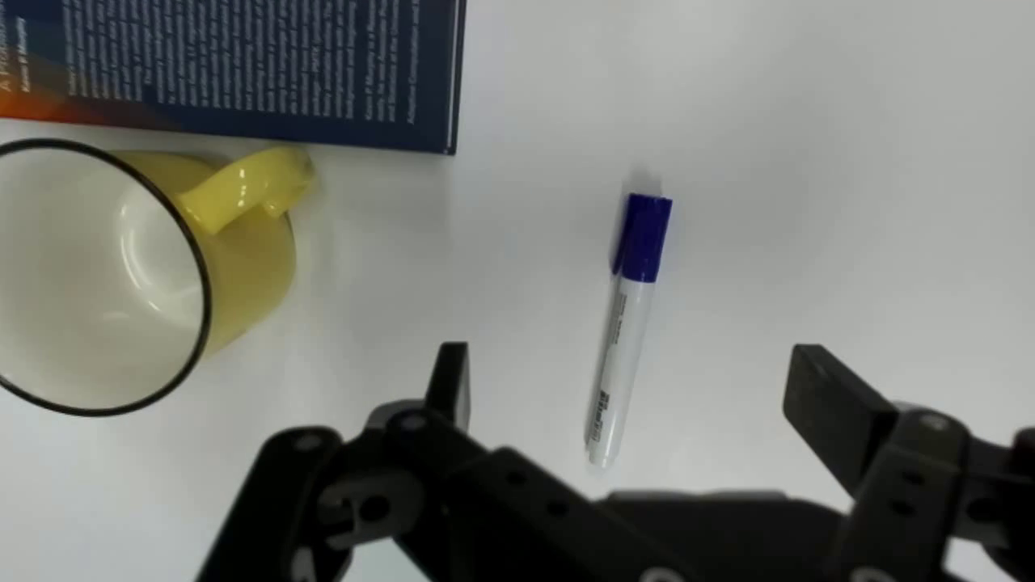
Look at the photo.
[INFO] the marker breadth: 18 mm
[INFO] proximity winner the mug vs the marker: the mug
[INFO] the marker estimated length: 138 mm
